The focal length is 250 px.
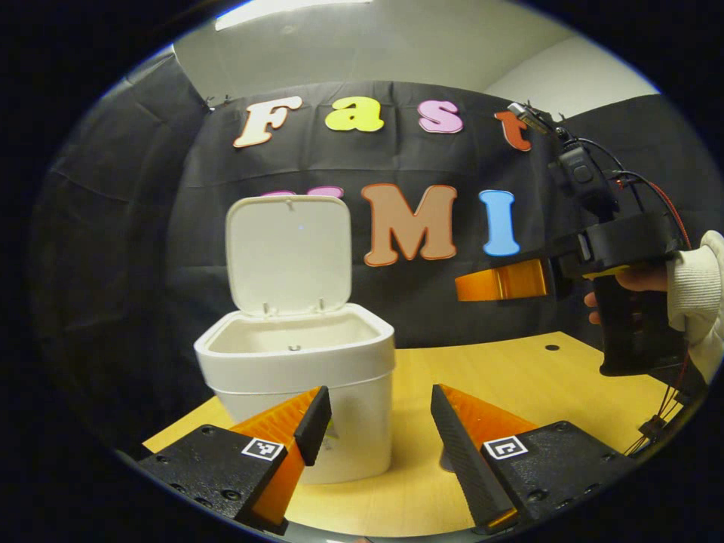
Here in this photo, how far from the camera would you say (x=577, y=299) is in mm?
632

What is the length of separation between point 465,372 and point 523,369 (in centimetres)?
17.5

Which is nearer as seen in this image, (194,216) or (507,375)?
(507,375)

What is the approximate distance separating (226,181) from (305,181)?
317 millimetres

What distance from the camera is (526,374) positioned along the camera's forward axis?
0.463 m

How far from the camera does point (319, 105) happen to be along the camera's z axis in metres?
0.717

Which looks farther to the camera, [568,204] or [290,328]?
[568,204]

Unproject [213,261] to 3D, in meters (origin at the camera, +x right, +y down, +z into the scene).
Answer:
(-0.546, -0.043, 0.755)

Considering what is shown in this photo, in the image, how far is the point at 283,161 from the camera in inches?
28.91

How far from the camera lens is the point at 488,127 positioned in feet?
2.333

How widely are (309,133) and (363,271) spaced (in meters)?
0.608

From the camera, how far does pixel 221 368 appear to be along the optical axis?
16.7cm

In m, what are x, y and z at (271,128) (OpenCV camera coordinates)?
(-0.366, -0.623, 0.719)

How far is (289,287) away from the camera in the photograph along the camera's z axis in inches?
14.20

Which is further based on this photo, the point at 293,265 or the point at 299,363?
the point at 293,265

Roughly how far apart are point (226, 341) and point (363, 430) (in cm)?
20.5

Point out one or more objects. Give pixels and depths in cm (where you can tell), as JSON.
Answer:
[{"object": "white desktop bin", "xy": [295, 362], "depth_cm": 18.4}, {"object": "white sleeve", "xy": [703, 297]}]

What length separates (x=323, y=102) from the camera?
71.7 cm
